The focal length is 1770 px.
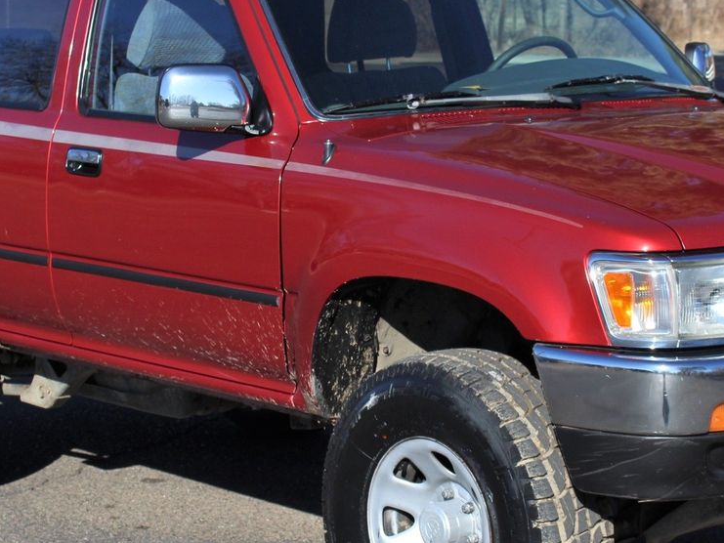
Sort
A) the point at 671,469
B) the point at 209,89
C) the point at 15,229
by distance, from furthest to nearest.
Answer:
the point at 15,229 > the point at 209,89 > the point at 671,469

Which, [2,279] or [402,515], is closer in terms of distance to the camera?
[402,515]

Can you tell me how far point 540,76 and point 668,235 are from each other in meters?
1.42

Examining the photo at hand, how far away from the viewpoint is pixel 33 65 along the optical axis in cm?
566

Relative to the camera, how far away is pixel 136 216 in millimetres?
5178

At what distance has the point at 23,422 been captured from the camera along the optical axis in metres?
7.48

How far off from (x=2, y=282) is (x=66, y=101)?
668 mm

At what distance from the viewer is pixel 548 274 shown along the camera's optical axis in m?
4.07

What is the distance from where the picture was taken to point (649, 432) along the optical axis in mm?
3916

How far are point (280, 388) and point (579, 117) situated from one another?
1.14 meters

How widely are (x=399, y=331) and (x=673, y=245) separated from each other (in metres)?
1.16

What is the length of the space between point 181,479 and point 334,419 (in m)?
1.88

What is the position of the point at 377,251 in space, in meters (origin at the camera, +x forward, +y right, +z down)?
(4.46, 0.04, -0.05)

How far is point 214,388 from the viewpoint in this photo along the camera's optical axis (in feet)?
16.9

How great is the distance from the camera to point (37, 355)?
582 cm

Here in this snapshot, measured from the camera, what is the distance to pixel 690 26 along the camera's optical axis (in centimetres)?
4011

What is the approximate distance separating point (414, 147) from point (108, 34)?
4.29ft

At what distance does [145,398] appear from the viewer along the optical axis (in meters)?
5.67

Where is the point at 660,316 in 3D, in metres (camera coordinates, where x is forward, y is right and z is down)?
(3.96, 0.67, 0.10)

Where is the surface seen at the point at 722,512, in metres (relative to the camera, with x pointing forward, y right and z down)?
(4.45, 0.91, 0.61)

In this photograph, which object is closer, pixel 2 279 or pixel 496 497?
pixel 496 497

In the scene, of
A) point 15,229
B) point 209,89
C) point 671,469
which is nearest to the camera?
point 671,469
